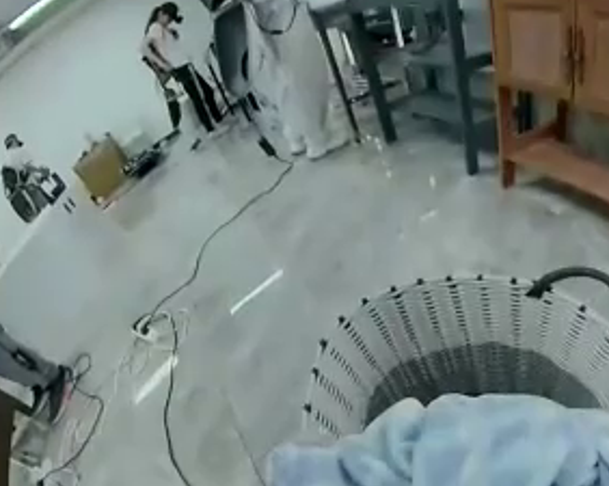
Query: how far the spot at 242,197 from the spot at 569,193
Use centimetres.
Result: 170.8 centimetres
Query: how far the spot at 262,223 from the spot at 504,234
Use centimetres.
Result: 112.5 centimetres
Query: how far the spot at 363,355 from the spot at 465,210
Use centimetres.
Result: 90.0 centimetres
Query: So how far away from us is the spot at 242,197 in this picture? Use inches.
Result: 82.8 inches
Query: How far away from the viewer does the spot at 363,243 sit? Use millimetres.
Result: 1237 millimetres
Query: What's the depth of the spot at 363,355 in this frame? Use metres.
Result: 0.449 metres
